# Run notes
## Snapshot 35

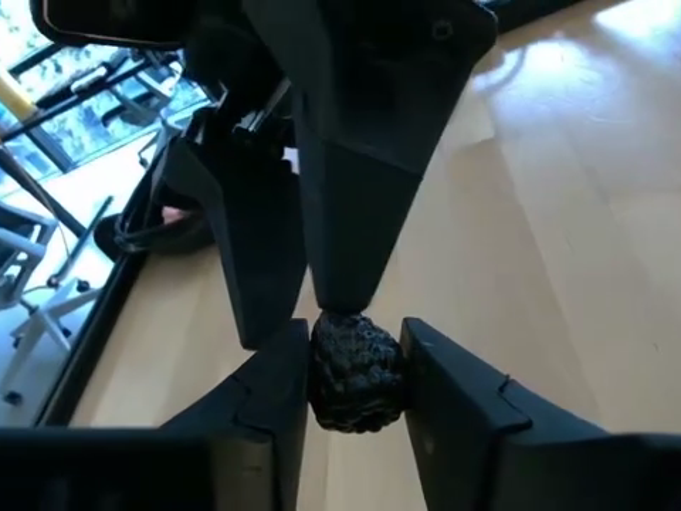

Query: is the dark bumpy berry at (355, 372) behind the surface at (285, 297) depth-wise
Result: no
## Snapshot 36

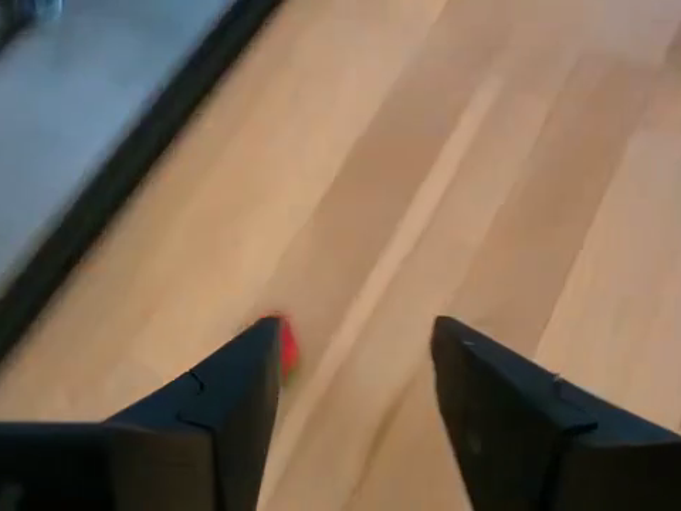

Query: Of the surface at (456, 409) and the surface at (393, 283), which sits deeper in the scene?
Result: the surface at (393, 283)
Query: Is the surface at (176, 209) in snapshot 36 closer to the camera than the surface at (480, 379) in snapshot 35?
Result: no
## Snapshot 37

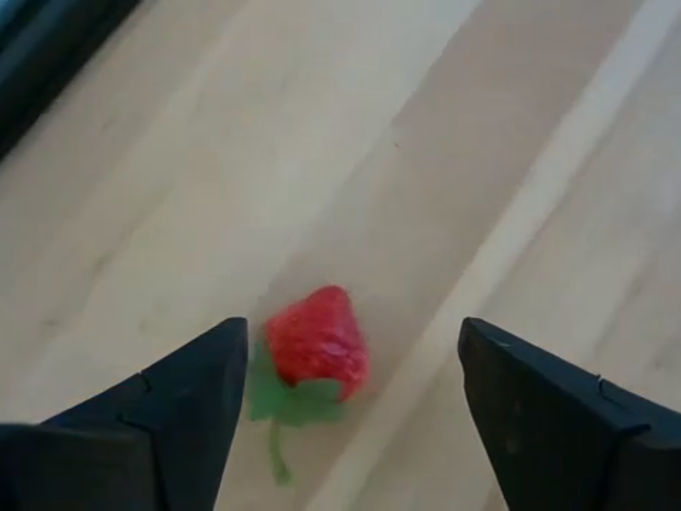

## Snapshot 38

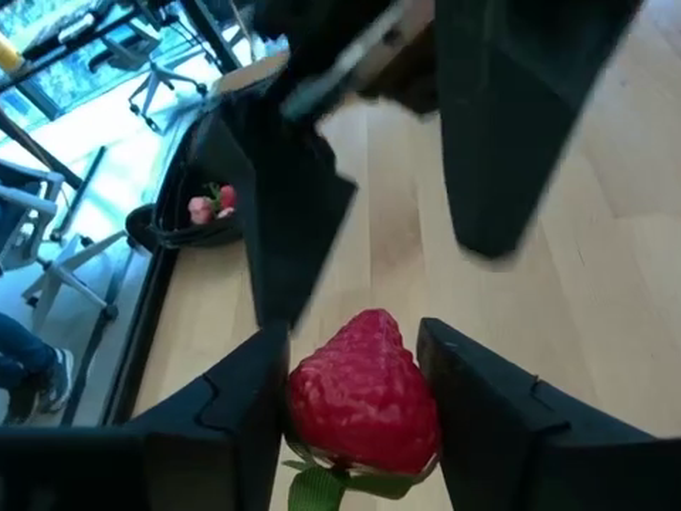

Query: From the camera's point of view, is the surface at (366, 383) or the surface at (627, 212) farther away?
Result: the surface at (627, 212)
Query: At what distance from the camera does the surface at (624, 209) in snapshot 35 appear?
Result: 289 mm
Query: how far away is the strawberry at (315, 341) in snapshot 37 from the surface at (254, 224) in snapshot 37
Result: 45 mm
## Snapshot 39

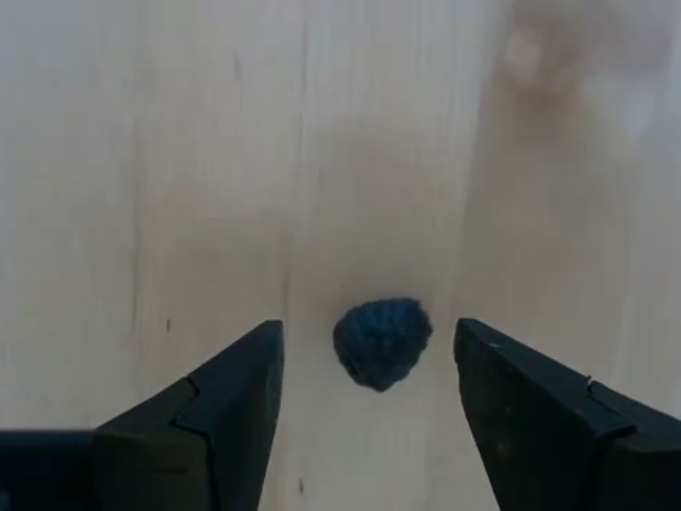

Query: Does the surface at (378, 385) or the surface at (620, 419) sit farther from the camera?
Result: the surface at (378, 385)
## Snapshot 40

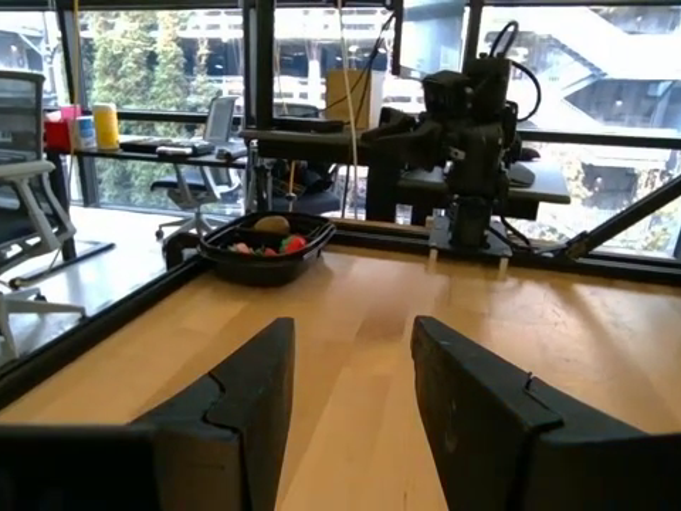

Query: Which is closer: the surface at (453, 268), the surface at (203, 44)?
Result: the surface at (453, 268)
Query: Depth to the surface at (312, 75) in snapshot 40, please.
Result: 3010 mm
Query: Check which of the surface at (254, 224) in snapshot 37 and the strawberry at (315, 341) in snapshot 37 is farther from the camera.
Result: the surface at (254, 224) in snapshot 37
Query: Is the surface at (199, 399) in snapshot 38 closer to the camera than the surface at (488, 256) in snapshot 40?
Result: yes
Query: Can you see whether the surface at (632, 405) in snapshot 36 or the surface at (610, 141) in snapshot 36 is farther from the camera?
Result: the surface at (610, 141) in snapshot 36
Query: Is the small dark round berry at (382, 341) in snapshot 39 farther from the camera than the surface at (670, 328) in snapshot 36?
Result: no
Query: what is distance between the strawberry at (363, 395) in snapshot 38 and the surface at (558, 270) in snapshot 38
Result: 289 mm
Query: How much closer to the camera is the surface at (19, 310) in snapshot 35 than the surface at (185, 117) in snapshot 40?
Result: 809 mm
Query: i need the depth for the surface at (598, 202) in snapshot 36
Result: 267 mm
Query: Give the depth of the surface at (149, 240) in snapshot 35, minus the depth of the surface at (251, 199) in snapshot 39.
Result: 327 mm
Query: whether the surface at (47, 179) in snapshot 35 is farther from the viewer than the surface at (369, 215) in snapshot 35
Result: yes
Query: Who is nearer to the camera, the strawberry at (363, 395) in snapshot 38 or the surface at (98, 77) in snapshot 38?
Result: the strawberry at (363, 395) in snapshot 38
